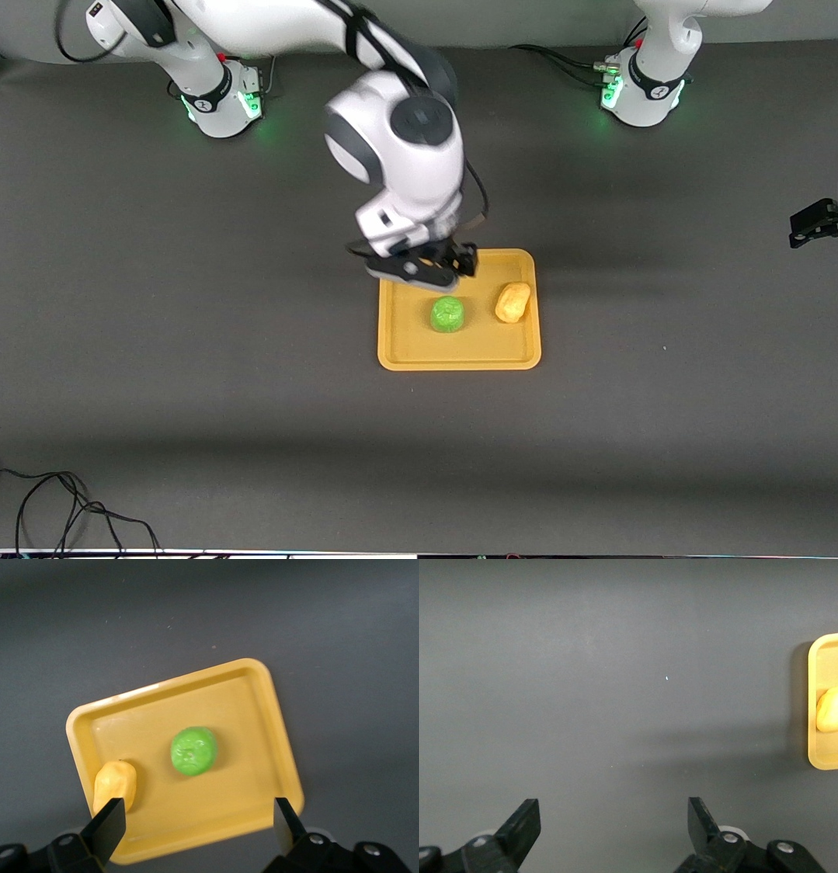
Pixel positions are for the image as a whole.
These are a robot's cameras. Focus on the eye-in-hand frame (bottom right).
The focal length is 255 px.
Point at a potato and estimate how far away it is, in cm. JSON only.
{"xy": [828, 709], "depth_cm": 47.4}
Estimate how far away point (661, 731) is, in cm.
52.6
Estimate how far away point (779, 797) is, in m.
0.540
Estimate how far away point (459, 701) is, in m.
0.531
